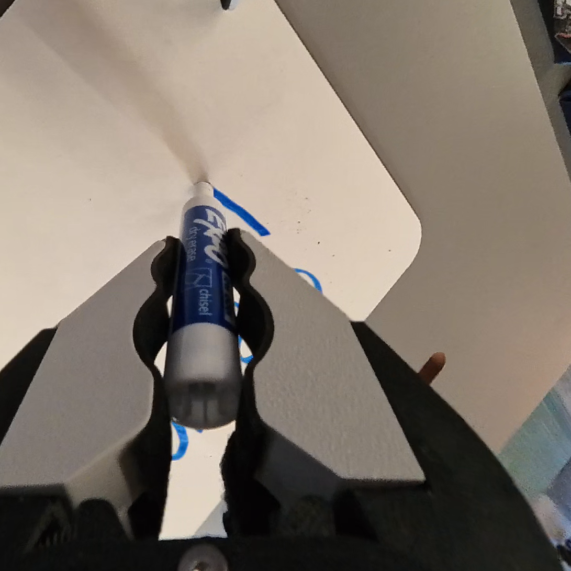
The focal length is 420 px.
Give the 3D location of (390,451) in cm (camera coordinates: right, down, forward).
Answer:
(1.6, 2.7, 7.3)

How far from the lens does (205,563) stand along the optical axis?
5.2cm

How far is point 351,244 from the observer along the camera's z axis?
24.6 cm

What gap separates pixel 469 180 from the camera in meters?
0.28

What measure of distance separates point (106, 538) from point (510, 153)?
0.32 m

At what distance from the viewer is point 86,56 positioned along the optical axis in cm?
14.1

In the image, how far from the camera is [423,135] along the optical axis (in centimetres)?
25.1

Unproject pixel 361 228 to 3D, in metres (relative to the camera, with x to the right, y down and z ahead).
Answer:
(0.039, -0.032, 0.246)

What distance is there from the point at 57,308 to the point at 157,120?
89mm

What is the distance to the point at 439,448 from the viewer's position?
75 mm

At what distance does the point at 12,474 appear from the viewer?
59 millimetres

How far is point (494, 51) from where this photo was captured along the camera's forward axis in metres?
0.26

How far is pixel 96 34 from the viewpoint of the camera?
0.462 ft

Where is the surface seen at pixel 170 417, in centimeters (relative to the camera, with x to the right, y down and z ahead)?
(-2.6, 2.9, 9.1)
